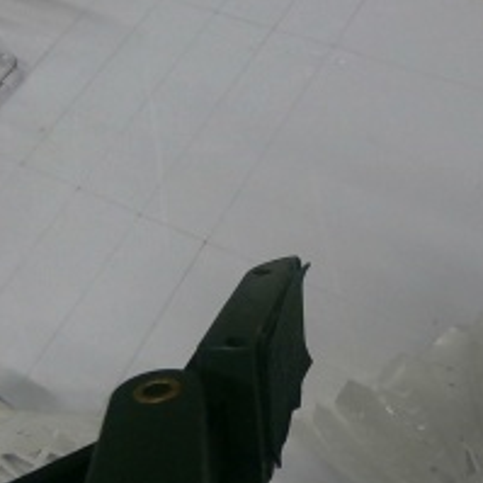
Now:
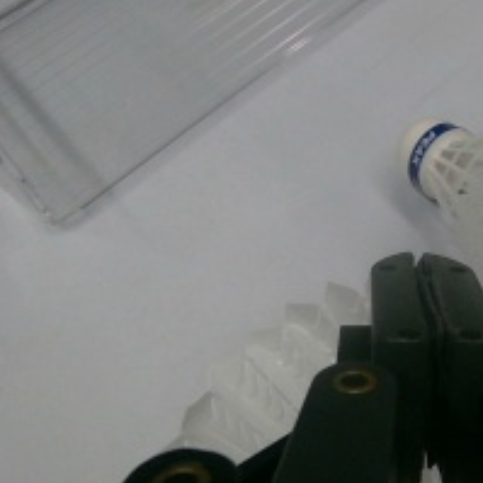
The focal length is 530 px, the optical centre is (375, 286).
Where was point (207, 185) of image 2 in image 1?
out of view
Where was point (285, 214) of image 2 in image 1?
out of view
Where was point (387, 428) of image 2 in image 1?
on the gripper
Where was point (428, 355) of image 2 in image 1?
on the gripper
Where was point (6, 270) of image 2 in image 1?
out of view
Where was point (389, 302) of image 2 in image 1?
on the gripper
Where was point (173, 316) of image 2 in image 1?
out of view
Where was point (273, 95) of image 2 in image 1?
out of view
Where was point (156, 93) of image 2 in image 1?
out of view
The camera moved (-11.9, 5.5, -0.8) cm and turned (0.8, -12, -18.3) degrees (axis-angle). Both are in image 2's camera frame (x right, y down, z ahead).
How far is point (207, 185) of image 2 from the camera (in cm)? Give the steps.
Same point in image 1: out of view, so can't triangulate
Depth by eye ≈ 21.4 cm
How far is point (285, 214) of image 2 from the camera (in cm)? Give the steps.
Same point in image 1: out of view, so can't triangulate
Depth by eye ≈ 20.2 cm
